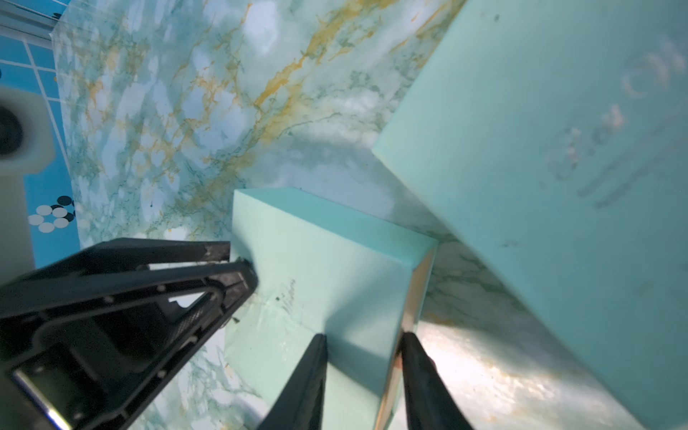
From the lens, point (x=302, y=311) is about 98 mm away.
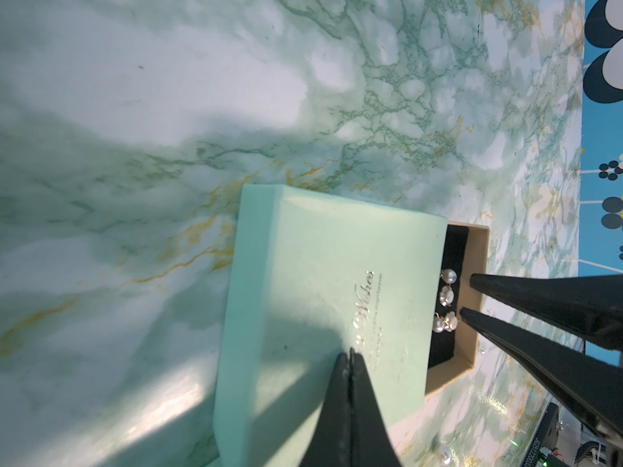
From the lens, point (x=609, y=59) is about 361 mm away.
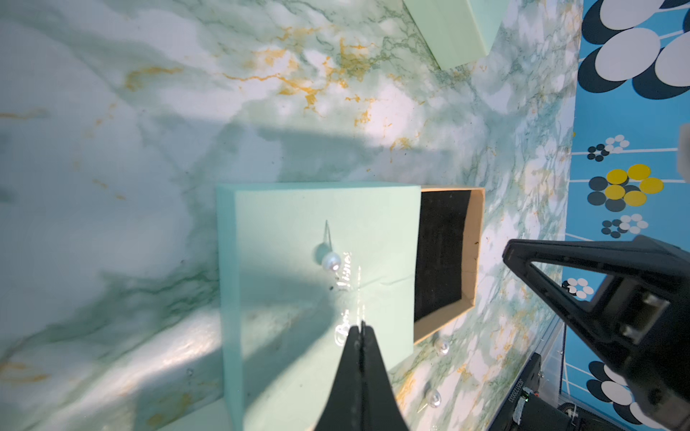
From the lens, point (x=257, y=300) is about 82 mm away.
